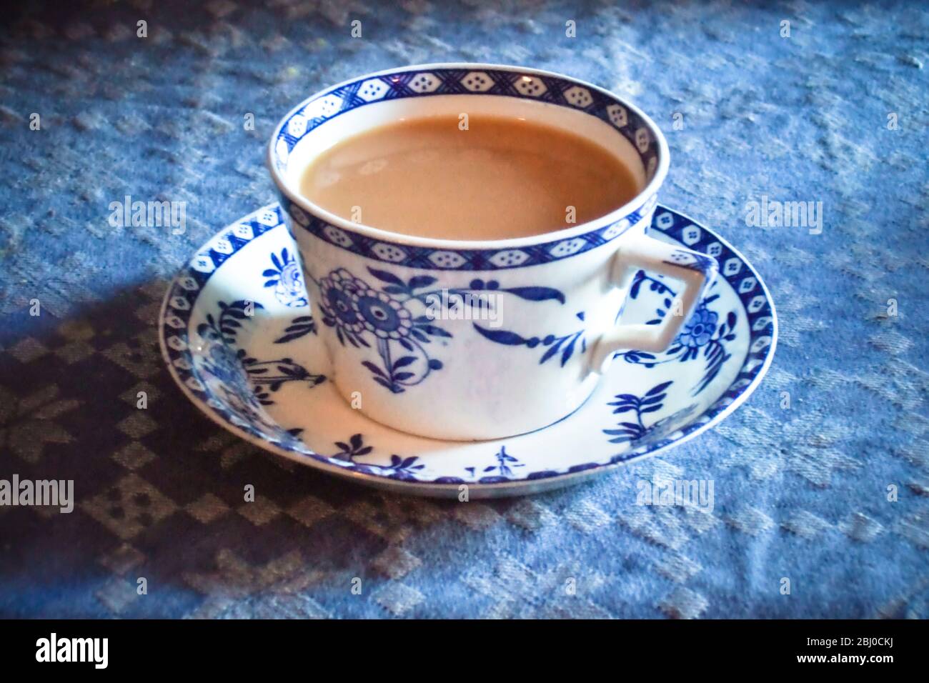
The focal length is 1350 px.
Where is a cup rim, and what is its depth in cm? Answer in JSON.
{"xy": [472, 243], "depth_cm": 27.5}
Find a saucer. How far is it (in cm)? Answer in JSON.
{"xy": [312, 422], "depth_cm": 31.9}
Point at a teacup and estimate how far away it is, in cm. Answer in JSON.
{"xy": [476, 291], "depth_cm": 28.3}
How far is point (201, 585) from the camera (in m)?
0.284
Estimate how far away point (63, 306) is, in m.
0.363
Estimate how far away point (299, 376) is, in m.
0.333
